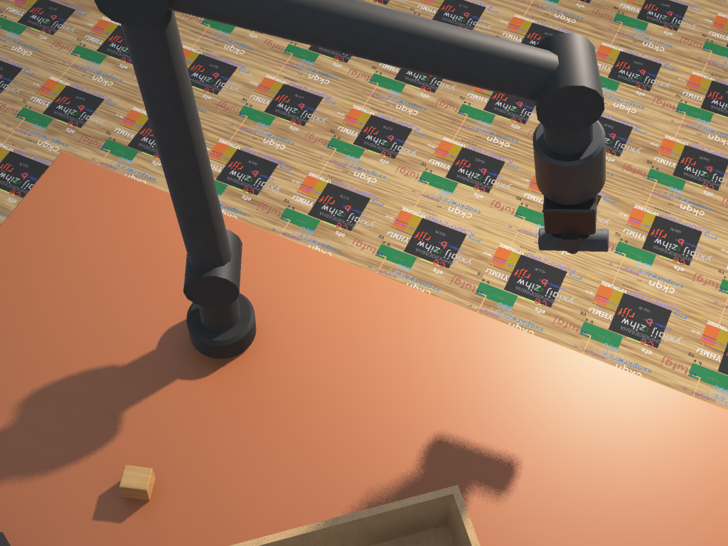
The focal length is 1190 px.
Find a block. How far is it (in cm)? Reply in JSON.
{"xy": [137, 482], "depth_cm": 119.8}
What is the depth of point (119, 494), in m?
1.216
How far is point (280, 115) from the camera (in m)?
2.516
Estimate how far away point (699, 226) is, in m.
2.358
